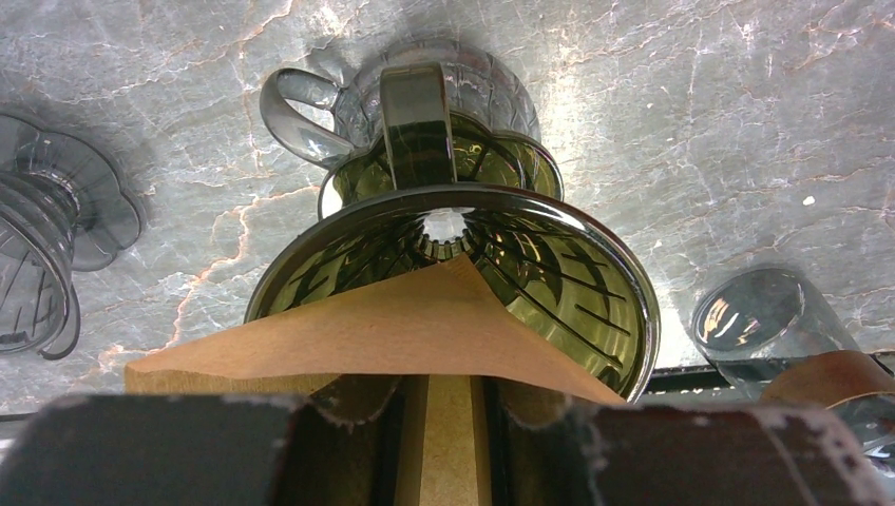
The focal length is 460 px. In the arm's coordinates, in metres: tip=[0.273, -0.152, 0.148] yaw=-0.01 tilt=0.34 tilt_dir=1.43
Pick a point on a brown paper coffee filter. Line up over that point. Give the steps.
Brown paper coffee filter: pixel (420, 324)
Going straight down, the gripper lands at: (440, 164)
Error right in the image ≈ -0.008 m
Error up in the image ≈ 0.025 m (as if seen from straight overhead; perspective puts the point's pixel below the landing spot)
Image right, in the arm's axes = (cos(yaw), sin(yaw)) = (cos(-0.01), sin(-0.01)) = (1.000, -0.010)
Image up, in the arm's axes = (-sin(yaw), cos(yaw)) = (0.010, 1.000)
Move = error right * image right + error up * image up = -0.008 * (1.000, -0.010) + 0.025 * (0.010, 1.000) = (-0.008, 0.025) m
Goal = tip + move = (0.273, -0.152) + (-0.008, 0.025) = (0.265, -0.127) m
Length of the move = sqrt((-0.008)^2 + 0.025^2) = 0.026 m
Lined up before moving (within 0.02 m)? 0.026 >= 0.02, so no
